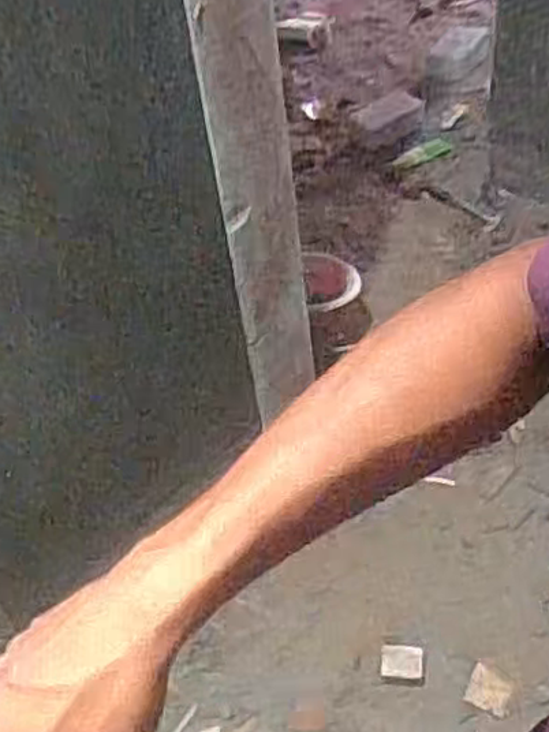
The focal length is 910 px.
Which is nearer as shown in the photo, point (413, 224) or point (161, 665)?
point (161, 665)

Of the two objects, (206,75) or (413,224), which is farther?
(413,224)

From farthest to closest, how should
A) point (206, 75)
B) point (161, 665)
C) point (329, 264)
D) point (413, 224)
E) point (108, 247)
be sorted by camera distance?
point (413, 224) → point (329, 264) → point (206, 75) → point (108, 247) → point (161, 665)

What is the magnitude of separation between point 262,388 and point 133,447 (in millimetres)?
423

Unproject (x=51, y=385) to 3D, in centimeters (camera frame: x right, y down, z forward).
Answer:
(-33.8, 3.1, 137.9)

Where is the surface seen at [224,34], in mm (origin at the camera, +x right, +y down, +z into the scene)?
(-78, -509, 1469)

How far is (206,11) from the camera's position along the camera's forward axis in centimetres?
140.1

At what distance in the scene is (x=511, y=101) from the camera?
2.600 meters

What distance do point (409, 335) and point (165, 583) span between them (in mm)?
156

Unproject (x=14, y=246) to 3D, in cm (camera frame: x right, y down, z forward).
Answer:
(-33.8, -15.4, 119.9)

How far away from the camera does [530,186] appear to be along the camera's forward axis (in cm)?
281.4

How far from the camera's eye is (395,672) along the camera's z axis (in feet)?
5.168

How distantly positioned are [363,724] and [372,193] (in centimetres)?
174.6

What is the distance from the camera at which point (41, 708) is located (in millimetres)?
347

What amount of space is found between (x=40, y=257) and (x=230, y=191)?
0.474 metres

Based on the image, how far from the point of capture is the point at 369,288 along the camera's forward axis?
234.1cm

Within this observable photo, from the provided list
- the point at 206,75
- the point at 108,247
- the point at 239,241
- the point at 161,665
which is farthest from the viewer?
the point at 239,241

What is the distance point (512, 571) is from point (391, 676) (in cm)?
32.9

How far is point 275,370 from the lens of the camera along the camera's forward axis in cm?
191.7

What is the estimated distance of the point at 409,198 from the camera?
2842 mm

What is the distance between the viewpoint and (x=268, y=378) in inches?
74.95

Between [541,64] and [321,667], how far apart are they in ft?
5.617
